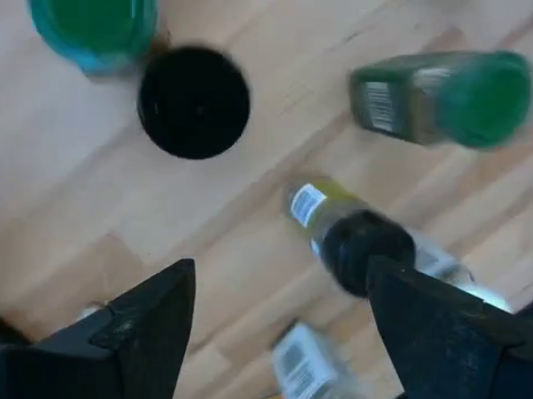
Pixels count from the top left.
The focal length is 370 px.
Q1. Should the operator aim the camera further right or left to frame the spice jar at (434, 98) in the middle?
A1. right

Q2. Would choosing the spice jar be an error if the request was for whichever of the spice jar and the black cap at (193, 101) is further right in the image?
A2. no

